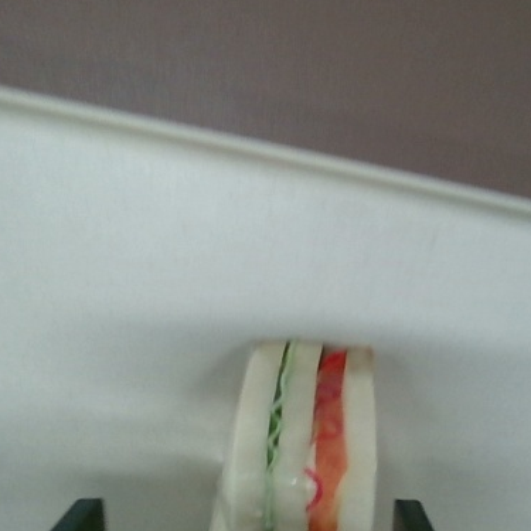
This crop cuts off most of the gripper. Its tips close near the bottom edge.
- What is the distance that the fingertips are from the tray at (x=7, y=273)? Reply in plain English.
- About 132 mm from the tray at (x=7, y=273).
- Could you estimate how far the sandwich at (x=298, y=516) is from the fingertips of the gripper? Reply in plain English.
- The gap is 14 mm.
